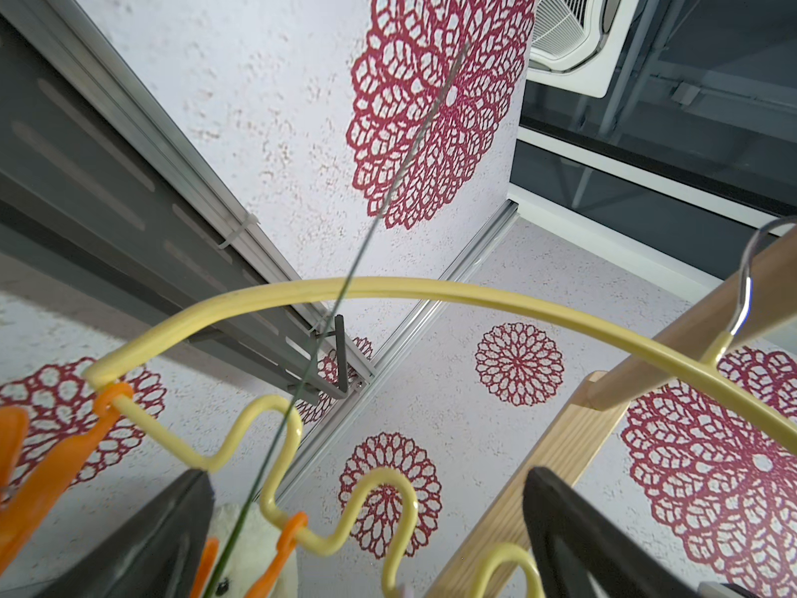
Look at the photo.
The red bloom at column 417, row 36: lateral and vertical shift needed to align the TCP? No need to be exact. Shift it 5 cm right and 16 cm up.
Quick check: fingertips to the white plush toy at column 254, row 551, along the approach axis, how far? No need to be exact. Approx. 12 cm.
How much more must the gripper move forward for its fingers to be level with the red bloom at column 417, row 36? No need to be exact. Roughly 39 cm ahead of the tips.
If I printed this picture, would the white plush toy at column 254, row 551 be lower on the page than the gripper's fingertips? Yes.
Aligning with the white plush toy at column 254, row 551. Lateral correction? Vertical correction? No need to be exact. Correction is 11 cm left and 25 cm down.
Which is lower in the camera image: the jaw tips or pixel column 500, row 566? In the camera image, pixel column 500, row 566 appears lower than the jaw tips.
